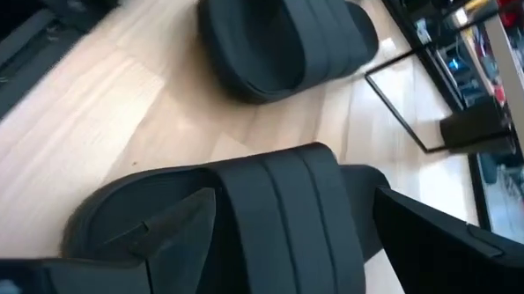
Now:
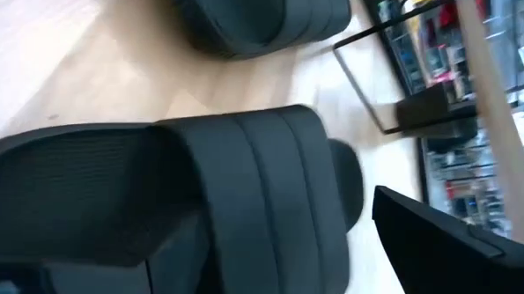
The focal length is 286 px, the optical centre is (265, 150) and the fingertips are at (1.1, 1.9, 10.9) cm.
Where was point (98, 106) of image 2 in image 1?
[163, 154]
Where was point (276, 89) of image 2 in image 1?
[306, 123]
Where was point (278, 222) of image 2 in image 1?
[295, 244]
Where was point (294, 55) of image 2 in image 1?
[323, 90]
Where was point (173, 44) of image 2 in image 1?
[215, 99]
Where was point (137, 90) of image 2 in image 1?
[190, 138]
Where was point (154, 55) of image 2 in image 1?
[201, 110]
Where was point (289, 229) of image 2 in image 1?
[306, 246]
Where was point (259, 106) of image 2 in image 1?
[286, 143]
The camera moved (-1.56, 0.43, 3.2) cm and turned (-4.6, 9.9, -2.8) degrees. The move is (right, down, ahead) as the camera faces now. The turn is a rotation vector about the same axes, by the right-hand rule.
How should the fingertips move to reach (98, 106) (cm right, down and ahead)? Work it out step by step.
Match in image 1: (163, 154)
Lens distortion: small
With the camera's turn undone = (163, 154) rotated by (4.6, -9.9, 2.8) degrees = (103, 124)
Disparity in y = 124 - 106 = 18 px
Pixels from centre = 124 - 150 = -26 px
Depth = (focal length * move down - pixels from centre * move ahead) / disparity = (286 * 0.43 - (-26) * 3.2) / 18 = (122.98 - (-83.2)) / 18 = 206.18 / 18 = 11.5 cm
Right of the camera = (x - centre x) * depth / focal length = (98 - 265) * 11.5 / 286 = -6.7 cm
Down from the camera = (y - centre y) * depth / focal length = (106 - 150) * 11.5 / 286 = -1.8 cm
From the fingertips = (right, down, depth) - fingertips = (-6.7, -1.8, 11.5) - (1.1, 1.9, 10.9) = (-7.8, -3.7, 0.6) cm
If I closed now, would that point be between the fingertips? no
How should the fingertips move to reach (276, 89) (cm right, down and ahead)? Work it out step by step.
Match in image 1: (306, 123)
Lens distortion: small
With the camera's turn undone = (306, 123) rotated by (4.6, -9.9, 2.8) degrees = (258, 101)
Disparity in x = 258 - 276 = -18 px
Pixels from centre = 258 - 265 = -7 px
Depth = (focal length * move right - pixels from centre * move ahead) / disparity = (286 * (-1.56) - (-7) * 3.2) / (-18) = (-446.16 - (-22.4)) / (-18) = -423.76 / (-18) = 23.5 cm
Right of the camera = (x - centre x) * depth / focal length = (276 - 265) * 23.5 / 286 = 0.9 cm
Down from the camera = (y - centre y) * depth / focal length = (89 - 150) * 23.5 / 286 = -5.0 cm
From the fingertips = (right, down, depth) - fingertips = (0.9, -5.0, 23.5) - (1.1, 1.9, 10.9) = (-0.2, -6.9, 12.6) cm
If I closed now, would that point be between the fingertips? no
